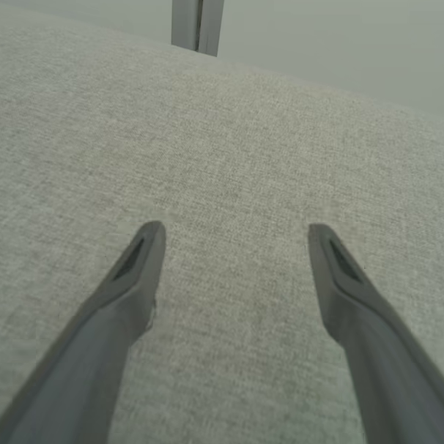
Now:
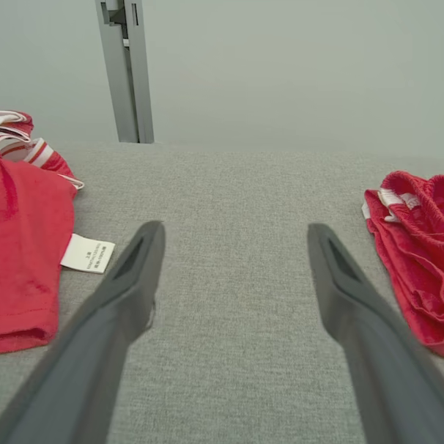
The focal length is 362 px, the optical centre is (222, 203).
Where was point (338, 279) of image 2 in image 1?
on the gripper
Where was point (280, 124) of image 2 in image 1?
[396, 73]
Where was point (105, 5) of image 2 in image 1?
out of view
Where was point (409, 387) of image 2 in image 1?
on the gripper
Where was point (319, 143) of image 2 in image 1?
[440, 111]
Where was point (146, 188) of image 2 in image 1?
[202, 140]
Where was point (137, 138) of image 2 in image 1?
[195, 51]
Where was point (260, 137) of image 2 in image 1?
[361, 84]
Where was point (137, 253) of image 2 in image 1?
on the gripper
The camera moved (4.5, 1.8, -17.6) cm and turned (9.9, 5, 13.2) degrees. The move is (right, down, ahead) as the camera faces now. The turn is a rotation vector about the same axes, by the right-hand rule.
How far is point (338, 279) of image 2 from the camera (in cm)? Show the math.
In image 1: it moves with the camera, so can't triangulate
Depth by eye ≈ 8.4 cm
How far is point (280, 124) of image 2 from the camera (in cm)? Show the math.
In image 1: (396, 73)
Lens distortion: small
Corrected for the turn = (396, 73) rotated by (-9.9, -5, -13.2) degrees = (327, 113)
Disparity in x = 327 - 280 = 47 px
Pixels from centre = 327 - 222 = 105 px
Depth = (focal length × move right - pixels from centre × move ahead) / disparity = (362 × 4.5 - 105 × (-17.6)) / 47 = (1629 - (-1848)) / 47 = 3477 / 47 = 74.0 cm
